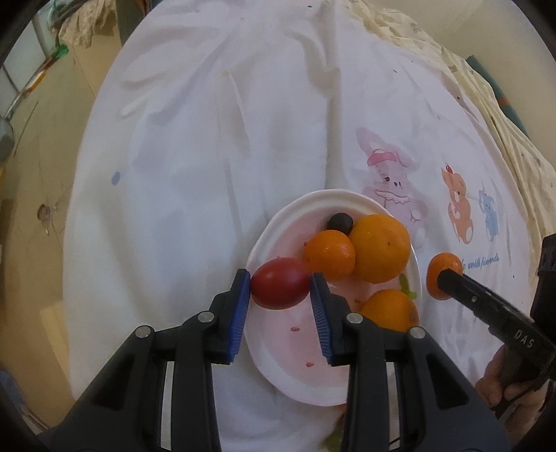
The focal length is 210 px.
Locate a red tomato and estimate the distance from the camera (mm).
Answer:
(280,283), 110 mm

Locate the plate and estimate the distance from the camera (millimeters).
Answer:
(268, 362), 131 millimeters

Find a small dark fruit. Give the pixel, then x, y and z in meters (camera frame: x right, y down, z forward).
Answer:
(341, 223), at (0.055, 0.000, 0.184)

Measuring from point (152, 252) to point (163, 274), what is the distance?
0.017m

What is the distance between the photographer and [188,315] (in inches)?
5.07

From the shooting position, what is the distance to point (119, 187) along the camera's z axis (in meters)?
0.120

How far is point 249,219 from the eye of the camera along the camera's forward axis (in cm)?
16.9

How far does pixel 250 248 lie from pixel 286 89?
0.609 feet

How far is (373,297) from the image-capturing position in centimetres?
17.4

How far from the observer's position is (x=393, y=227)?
0.168 m

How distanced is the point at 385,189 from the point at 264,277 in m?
0.191

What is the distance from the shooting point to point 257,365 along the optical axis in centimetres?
12.5

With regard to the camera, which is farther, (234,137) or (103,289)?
(234,137)

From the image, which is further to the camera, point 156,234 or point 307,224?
point 307,224

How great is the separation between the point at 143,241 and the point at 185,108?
128 mm

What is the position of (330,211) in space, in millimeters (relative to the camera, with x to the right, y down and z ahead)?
(46, -10, 189)

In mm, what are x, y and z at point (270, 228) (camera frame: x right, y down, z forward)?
(-6, 4, 159)

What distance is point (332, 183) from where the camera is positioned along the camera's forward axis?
205 mm

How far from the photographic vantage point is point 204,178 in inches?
6.36

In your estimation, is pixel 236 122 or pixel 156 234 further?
pixel 236 122
